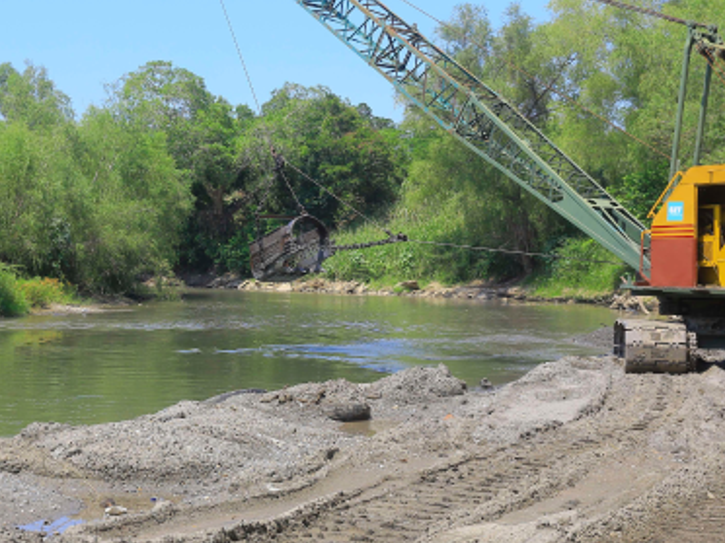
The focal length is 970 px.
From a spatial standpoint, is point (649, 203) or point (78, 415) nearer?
point (78, 415)

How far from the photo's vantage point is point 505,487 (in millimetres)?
7007

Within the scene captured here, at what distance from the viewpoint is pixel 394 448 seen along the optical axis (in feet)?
28.3

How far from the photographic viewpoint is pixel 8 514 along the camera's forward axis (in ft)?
21.9

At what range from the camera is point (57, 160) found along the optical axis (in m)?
33.5

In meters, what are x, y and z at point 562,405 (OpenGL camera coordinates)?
(2.21, -1.48, -10.82)

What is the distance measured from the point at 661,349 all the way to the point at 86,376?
8.20 meters

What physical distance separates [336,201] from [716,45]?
3875 cm

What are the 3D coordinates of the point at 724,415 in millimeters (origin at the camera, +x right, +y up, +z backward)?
(3701, -1473, -10030)

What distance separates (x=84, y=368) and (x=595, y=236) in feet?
38.8

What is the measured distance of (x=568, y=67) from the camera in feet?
125

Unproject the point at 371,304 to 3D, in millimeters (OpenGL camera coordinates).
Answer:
(317, -1184, -35110)

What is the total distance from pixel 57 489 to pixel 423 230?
1512 inches

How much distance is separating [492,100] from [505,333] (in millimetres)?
6220

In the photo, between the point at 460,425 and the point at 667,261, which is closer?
the point at 460,425

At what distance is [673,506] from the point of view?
6.31 metres

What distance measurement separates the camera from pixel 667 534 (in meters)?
5.68

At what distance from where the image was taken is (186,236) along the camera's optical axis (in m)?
54.9

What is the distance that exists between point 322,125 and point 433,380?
44509 mm

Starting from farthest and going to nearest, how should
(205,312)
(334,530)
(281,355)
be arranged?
(205,312) → (281,355) → (334,530)

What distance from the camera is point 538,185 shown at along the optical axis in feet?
80.2

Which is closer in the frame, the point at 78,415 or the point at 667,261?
the point at 78,415

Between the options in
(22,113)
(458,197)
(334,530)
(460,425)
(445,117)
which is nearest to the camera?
(334,530)
